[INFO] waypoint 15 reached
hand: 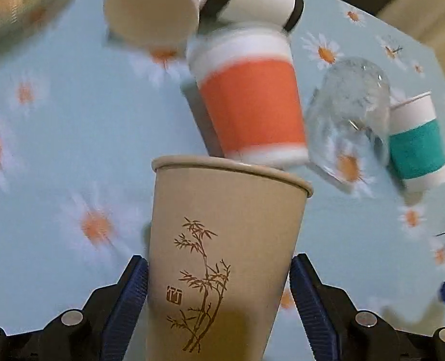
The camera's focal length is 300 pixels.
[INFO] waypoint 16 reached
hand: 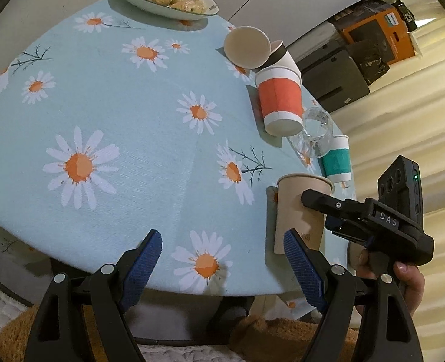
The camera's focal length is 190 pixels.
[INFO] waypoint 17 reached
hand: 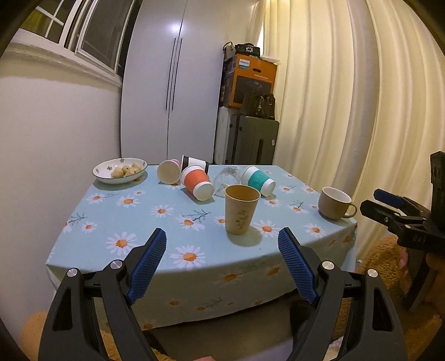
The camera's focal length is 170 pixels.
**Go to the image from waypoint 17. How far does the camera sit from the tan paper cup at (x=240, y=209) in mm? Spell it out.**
three hundred thirteen millimetres

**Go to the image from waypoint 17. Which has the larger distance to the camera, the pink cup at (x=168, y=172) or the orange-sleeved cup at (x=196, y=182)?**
the pink cup

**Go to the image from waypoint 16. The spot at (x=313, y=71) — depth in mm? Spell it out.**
nine hundred sixty-seven millimetres

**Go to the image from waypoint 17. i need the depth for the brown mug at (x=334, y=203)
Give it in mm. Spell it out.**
three hundred ninety-four millimetres

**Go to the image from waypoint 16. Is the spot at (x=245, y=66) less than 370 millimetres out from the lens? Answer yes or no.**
yes

